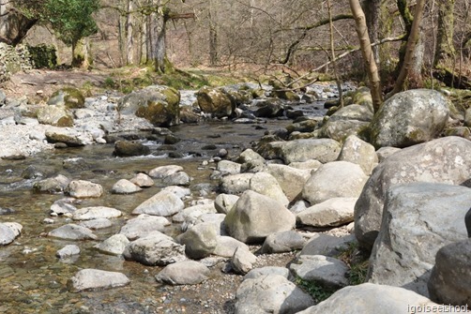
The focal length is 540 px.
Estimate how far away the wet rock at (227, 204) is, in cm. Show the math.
Endpoints: (214, 199), (238, 199)
Physical span: about 28.3 cm
Span in pixels = 238 - 214 = 24 px
Depth = focal length * physical span / span in pixels = 540 * 28.3 / 24 = 636.8 cm
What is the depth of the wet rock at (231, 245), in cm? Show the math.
Endpoints: (215, 246), (246, 246)
Physical span: about 30.1 cm
Span in pixels = 246 - 215 = 31 px
Depth = focal length * physical span / span in pixels = 540 * 30.1 / 31 = 524.3 cm
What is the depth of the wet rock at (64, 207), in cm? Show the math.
Endpoints: (49, 206), (76, 209)
Physical span: about 35.7 cm
Span in pixels = sqrt((76 - 49)^2 + (209 - 206)^2) = 27 px
Depth = focal length * physical span / span in pixels = 540 * 35.7 / 27 = 714.0 cm
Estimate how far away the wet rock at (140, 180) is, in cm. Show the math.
Endpoints: (130, 180), (153, 180)
Physical span: about 37.4 cm
Span in pixels = 153 - 130 = 23 px
Depth = focal length * physical span / span in pixels = 540 * 37.4 / 23 = 878.1 cm
